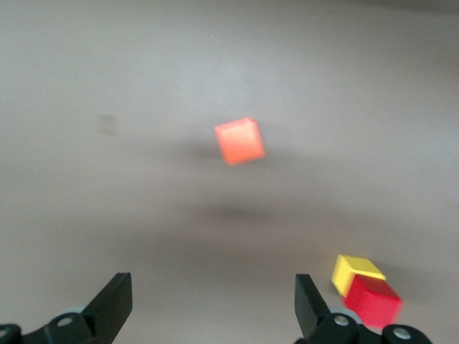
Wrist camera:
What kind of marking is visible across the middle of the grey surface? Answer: There are blurred, darker brownish-grey smudges across the middle of the surface.
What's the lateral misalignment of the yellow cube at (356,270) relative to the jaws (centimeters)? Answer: right 19.2cm
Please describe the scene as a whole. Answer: The scene is a plain, pale grey surface with darker smudges, viewed between two black gripper fingers. An orange-red block rests by itself near the centre, while a yellow block and a red block sit close together at the lower right, beside one of the fingers.
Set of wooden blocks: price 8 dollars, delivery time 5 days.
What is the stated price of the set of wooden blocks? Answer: The stated price is 8 dollars.
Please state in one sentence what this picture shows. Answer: The picture shows an orange-red block, a yellow block and a red block on a pale grey surface, with two black gripper fingers at the lower edge.
